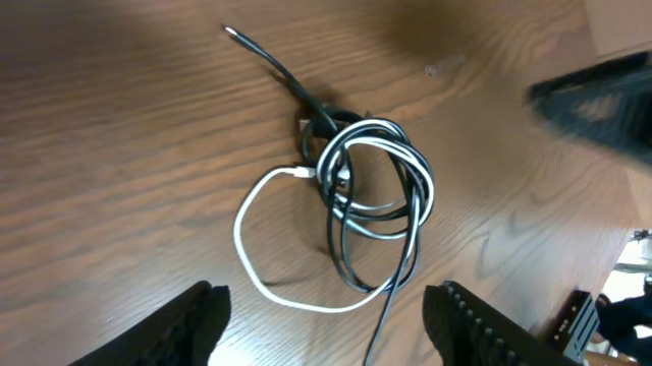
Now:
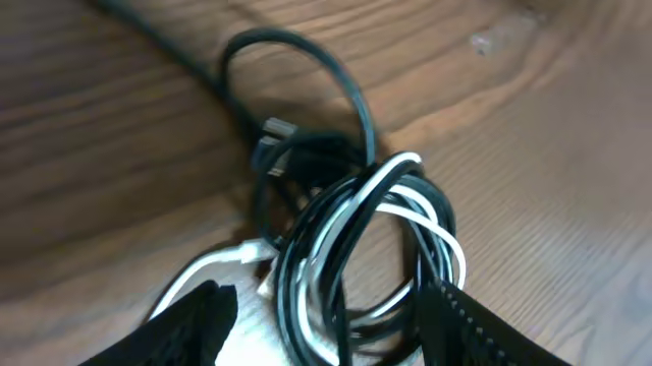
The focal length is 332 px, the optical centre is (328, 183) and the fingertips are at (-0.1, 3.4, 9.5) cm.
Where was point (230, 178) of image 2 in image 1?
[286, 132]
